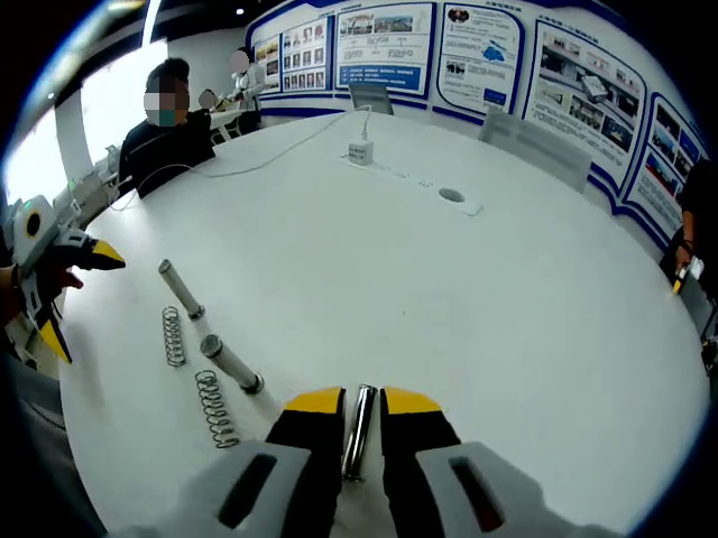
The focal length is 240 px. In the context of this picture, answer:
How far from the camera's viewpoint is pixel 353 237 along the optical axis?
0.234 metres

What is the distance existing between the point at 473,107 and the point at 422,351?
6.780 feet

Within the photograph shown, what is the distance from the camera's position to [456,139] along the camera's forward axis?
61.0cm

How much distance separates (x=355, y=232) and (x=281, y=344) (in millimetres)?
136

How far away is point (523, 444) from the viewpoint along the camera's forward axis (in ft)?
0.332

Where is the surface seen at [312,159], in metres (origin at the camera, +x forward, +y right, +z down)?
(0.390, -0.094, -0.217)

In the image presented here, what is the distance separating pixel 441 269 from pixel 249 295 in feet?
0.555

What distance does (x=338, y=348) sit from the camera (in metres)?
0.153

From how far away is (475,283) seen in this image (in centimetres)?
19.9

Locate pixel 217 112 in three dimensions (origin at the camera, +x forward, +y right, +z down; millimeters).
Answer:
(1723, -1584, -1788)

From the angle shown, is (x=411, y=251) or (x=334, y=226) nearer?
(x=411, y=251)

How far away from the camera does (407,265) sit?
0.690 ft

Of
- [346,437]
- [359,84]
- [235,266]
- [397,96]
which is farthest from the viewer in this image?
[397,96]

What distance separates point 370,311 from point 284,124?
79.0 centimetres

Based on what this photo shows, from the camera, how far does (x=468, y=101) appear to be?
1.381 meters

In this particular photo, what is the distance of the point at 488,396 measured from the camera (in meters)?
0.129

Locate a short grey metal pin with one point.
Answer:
(359,430)

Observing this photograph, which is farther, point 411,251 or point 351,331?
point 411,251
